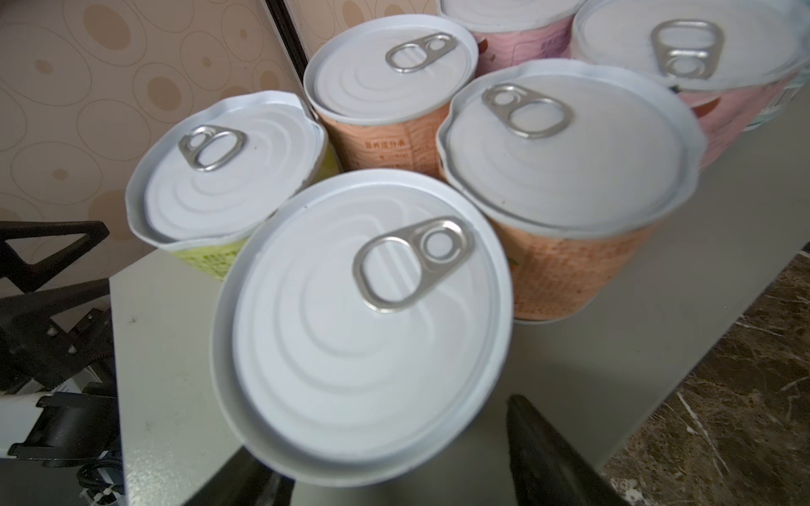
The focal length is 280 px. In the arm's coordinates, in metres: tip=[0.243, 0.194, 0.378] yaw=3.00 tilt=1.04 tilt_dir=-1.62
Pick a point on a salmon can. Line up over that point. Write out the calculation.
Salmon can: pixel (572, 146)
Where the gripper would land: (401, 412)
Offset right in the image: about 0.060 m
Offset up in the image: about 0.062 m
Image right, in the arm's axes = (cos(yaw), sin(yaw)) = (cos(3.00), sin(3.00)) = (-0.990, 0.141)
Image up, in the arm's axes = (-sin(yaw), cos(yaw)) = (-0.141, -0.990)
Move = offset right * image right + offset up * image up = 0.060 * (-0.990, 0.141) + 0.062 * (-0.141, -0.990) = (-0.068, -0.053) m
New position = tip + move = (0.243, 0.194) + (-0.068, -0.053) = (0.175, 0.141) m
Distance to move = sqrt((-0.068)^2 + (-0.053)^2) = 0.086 m
Lined up before moving (within 0.02 m)? 0.086 >= 0.02, so no
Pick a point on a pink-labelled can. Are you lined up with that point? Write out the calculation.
Pink-labelled can: pixel (521, 30)
Where the gripper would land: (401, 412)
Offset right in the image: about 0.061 m
Offset up in the image: about 0.132 m
Image right, in the arm's axes = (cos(yaw), sin(yaw)) = (cos(3.00), sin(3.00)) = (-0.990, 0.141)
Image up, in the arm's axes = (-sin(yaw), cos(yaw)) = (-0.141, -0.990)
Move = offset right * image right + offset up * image up = 0.061 * (-0.990, 0.141) + 0.132 * (-0.141, -0.990) = (-0.079, -0.122) m
New position = tip + move = (0.243, 0.194) + (-0.079, -0.122) = (0.164, 0.072) m
Distance to move = sqrt((-0.079)^2 + (-0.122)^2) = 0.145 m
Lined up (within 0.02 m)? 0.145 >= 0.02, so no
